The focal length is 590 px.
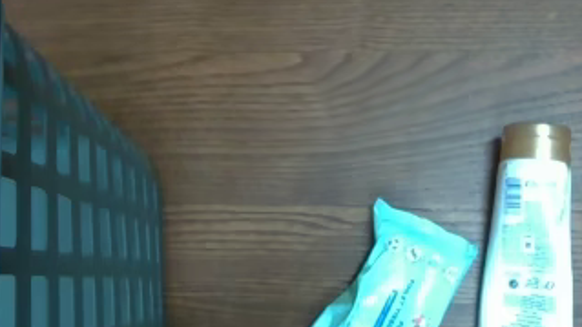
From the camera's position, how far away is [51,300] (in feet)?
0.853

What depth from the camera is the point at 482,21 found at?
456mm

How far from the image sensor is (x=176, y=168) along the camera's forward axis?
0.477 meters

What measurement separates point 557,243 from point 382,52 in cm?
19.7

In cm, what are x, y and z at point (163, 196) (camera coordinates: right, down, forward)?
(-9.7, 2.5, 47.4)

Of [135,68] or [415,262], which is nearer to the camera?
[415,262]

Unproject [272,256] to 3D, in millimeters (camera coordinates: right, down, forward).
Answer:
(-12, 70, 450)

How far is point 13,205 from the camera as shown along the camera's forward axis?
23.5 centimetres

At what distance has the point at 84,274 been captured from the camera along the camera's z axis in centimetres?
29.5

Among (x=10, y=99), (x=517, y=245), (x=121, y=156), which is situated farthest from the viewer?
(x=517, y=245)

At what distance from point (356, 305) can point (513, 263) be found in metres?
0.110

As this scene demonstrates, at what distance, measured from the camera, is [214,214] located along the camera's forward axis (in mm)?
464

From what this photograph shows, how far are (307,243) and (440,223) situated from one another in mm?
101

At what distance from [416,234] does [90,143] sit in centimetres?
22.0

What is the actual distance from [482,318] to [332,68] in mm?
220

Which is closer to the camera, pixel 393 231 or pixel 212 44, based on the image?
pixel 393 231

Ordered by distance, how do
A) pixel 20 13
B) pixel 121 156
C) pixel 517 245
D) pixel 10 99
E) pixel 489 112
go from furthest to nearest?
pixel 20 13
pixel 489 112
pixel 517 245
pixel 121 156
pixel 10 99

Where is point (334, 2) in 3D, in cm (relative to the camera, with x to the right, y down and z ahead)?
(3.7, -13.1, 48.1)

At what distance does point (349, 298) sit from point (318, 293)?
0.037 m

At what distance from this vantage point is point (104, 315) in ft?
1.044

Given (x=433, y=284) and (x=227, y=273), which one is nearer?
(x=433, y=284)

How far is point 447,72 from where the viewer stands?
17.85 inches

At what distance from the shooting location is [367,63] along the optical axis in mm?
466
